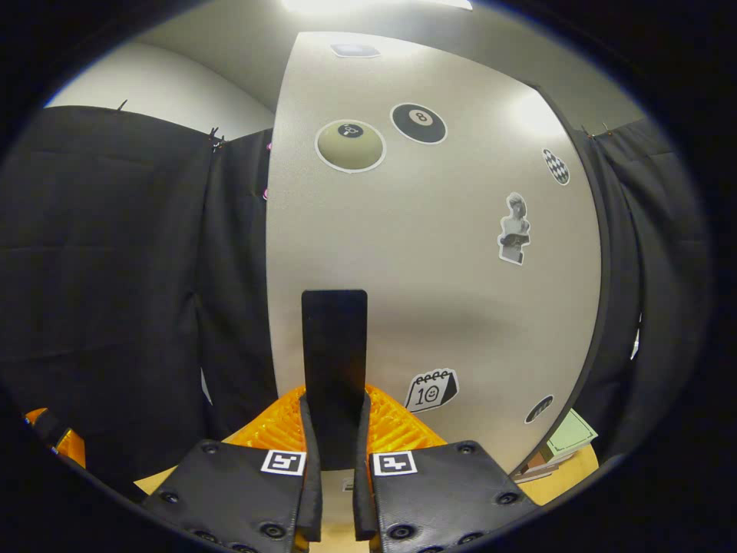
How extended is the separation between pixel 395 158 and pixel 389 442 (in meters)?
0.176

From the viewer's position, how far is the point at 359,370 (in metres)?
0.115

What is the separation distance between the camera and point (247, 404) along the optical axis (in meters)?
0.669

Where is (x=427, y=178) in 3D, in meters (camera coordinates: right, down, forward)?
(0.041, -0.073, 0.148)

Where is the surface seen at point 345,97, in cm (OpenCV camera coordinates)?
(-1.1, -15.3, 13.9)

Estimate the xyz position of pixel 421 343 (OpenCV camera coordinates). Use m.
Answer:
(0.035, 0.048, 0.150)

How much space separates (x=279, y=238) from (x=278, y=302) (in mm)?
43

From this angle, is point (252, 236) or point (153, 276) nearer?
point (153, 276)

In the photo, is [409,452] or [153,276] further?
[153,276]

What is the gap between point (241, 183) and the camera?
67.4cm

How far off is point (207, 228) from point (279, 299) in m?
0.721

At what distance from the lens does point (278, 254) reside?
0.440ft

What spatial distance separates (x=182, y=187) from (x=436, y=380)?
0.859m

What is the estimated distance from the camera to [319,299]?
112 millimetres

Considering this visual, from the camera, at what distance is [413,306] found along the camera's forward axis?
149 millimetres

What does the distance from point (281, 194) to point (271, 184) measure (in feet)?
0.035

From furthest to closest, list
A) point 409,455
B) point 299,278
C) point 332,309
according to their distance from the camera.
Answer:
point 299,278, point 332,309, point 409,455

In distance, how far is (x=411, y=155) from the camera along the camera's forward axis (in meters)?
0.146

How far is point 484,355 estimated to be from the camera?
0.158 m

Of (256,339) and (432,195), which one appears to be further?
(256,339)

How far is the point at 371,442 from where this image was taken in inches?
3.06

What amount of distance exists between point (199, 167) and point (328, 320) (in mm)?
874

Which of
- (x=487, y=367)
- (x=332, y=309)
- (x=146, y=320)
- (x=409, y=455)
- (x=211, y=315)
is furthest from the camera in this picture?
(x=211, y=315)
